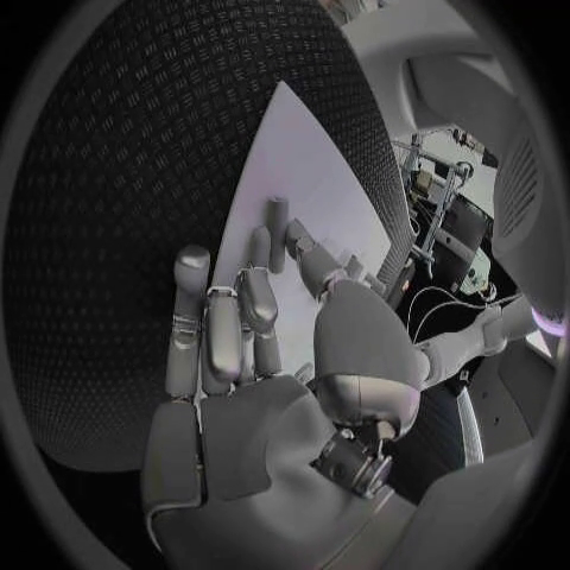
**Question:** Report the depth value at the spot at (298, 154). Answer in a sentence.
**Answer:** The spot at (298, 154) sits about 10.7 cm away.

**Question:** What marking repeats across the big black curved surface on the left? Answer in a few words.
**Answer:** groups of short light dashes

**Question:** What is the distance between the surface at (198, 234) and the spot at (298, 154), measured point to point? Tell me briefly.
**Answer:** Around 8.8 cm, point to point.

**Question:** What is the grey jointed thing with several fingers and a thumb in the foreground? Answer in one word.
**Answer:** hand

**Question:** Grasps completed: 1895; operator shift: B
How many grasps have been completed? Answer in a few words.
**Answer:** 1895 grasps

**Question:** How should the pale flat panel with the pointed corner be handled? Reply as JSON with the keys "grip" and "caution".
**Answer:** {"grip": "hold it by its edges", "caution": "avoid scratching its smooth face"}

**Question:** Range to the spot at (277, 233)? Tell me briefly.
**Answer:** Roughly 12.4 cm from the viewpoint.

